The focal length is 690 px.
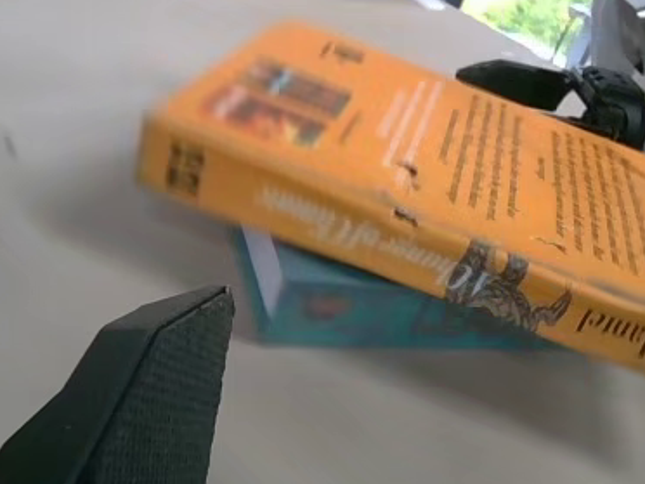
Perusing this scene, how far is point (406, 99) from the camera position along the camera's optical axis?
0.994ft

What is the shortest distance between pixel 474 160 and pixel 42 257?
0.539 ft

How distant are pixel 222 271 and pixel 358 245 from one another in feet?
0.21

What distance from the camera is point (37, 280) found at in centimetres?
23.9

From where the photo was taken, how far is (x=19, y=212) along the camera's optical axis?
0.26m

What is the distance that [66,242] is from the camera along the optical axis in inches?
10.19

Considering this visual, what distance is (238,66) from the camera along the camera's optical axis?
0.28 m

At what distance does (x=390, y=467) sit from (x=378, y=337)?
0.06 metres

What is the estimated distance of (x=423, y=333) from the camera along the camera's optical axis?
26.1cm

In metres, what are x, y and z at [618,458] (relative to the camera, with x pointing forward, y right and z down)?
(0.246, 0.111, 0.082)

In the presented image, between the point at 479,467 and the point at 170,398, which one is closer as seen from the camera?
the point at 170,398

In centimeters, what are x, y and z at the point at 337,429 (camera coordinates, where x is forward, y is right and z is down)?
(22.2, 0.5, 6.1)

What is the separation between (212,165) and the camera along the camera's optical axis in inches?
8.98

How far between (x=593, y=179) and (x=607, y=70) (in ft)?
0.41

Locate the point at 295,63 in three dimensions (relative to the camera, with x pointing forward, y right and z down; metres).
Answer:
(0.301, -0.011, -0.078)

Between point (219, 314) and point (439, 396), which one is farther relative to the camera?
point (439, 396)

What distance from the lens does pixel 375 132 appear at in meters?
0.27

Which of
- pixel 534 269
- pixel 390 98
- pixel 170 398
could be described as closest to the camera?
pixel 170 398

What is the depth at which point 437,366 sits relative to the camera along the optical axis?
0.26 m

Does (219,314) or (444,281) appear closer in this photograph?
(219,314)

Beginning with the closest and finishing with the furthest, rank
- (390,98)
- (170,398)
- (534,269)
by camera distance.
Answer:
(170,398) < (534,269) < (390,98)

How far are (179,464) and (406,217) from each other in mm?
151

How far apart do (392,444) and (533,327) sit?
61 mm
